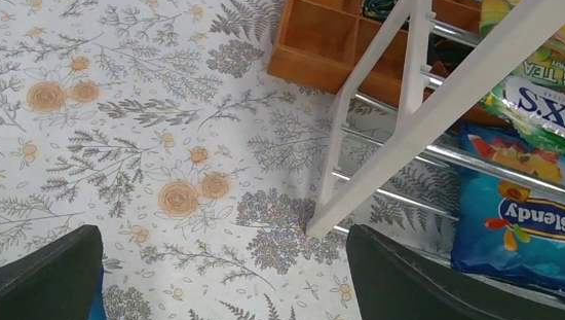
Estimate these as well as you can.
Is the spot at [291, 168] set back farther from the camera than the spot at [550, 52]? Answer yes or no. Yes.
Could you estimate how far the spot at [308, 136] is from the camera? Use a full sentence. From the viewpoint of this photo, the spot at [308, 136] is 0.514 m away.
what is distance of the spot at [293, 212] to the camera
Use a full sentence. The spot at [293, 212] is at a depth of 0.463 m.
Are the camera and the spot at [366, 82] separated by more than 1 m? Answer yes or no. No.
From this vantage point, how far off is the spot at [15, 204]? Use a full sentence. In this image, the depth of the spot at [15, 204] is roughly 0.387 m.
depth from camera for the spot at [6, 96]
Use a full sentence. The spot at [6, 96] is at a depth of 0.435 m.
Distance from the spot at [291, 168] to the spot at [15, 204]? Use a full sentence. A string stretched from the spot at [15, 204] to the spot at [291, 168] would measure 0.279 m.
